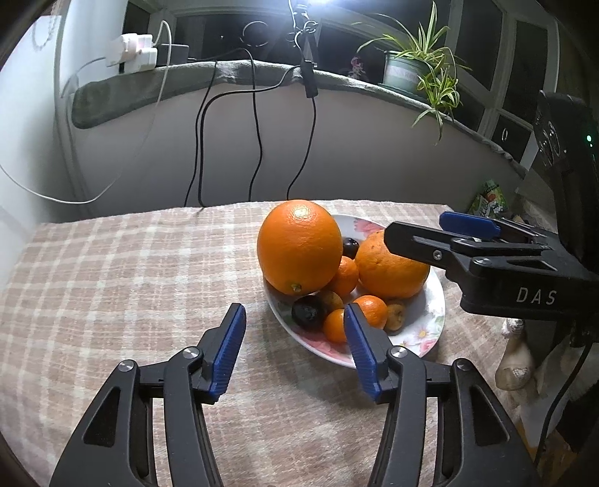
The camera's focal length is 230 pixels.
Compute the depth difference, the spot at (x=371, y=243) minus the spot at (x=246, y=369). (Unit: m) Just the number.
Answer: 0.049
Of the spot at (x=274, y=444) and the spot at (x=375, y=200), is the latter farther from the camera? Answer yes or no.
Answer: Yes
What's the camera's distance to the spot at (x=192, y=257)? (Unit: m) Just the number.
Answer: 0.226
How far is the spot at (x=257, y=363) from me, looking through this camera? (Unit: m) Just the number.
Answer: 0.161
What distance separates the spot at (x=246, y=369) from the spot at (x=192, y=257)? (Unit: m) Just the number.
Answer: 0.130
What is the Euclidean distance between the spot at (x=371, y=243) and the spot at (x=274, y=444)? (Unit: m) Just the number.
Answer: 0.185
